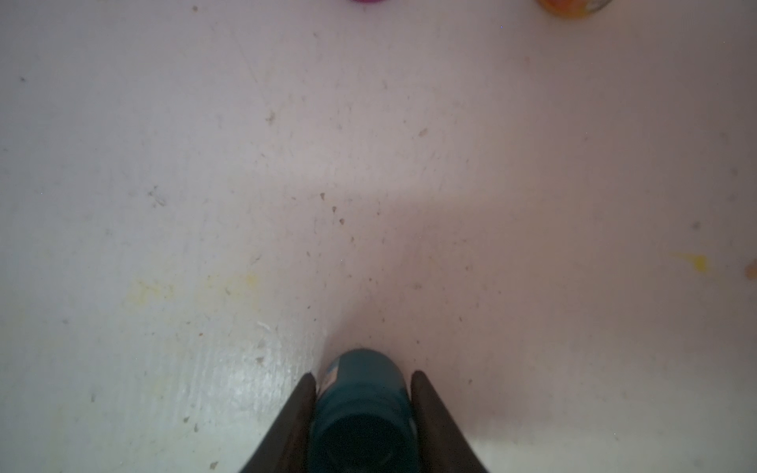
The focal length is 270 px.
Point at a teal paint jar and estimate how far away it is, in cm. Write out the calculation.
Position in the image: (361, 380)
Edge pixels: (314, 410), (412, 410)
Size in the image = 412 - 314 = 98 px
Physical size ~ 2.8 cm
Depth = focal length * physical size / size in the image = 270 * 2.8 / 98 = 7.7 cm
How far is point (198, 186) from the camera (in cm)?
9.6
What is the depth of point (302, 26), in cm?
9.3
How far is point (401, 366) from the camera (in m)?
0.101
